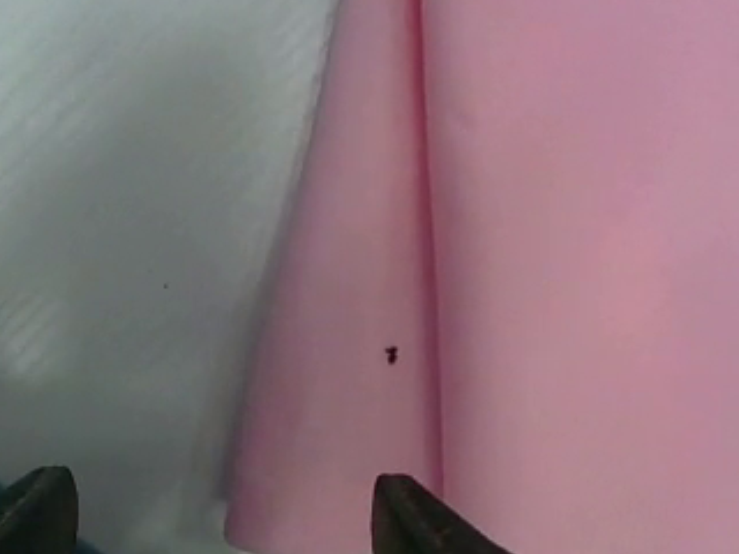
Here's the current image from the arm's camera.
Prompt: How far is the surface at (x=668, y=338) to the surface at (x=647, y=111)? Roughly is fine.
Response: roughly 47 millimetres

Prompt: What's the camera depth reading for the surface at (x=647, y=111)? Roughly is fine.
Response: roughly 188 millimetres

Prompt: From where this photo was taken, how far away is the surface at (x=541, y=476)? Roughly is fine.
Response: roughly 201 millimetres

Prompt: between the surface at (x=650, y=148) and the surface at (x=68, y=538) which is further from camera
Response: the surface at (x=650, y=148)

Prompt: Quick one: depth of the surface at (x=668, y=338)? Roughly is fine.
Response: roughly 200 millimetres

